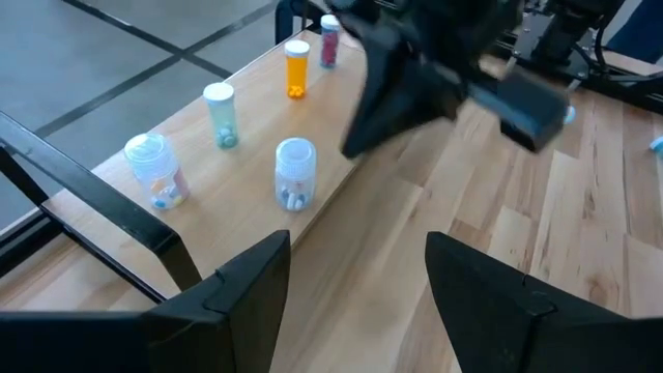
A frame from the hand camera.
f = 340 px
If you convert top-origin pixel y to y-up coordinates using y' = height - y, which has the smaller y', the orange bottle at x=297, y=48 or the white cap at x=295, y=150?
Answer:
The white cap
To grab the orange bottle at x=297, y=48, should the gripper head left or right in the camera's view?
Answer:
Left
Coming at the white cap at x=295, y=150 from the side nearest the gripper: is that from the right or left in the image?
Answer:
Right
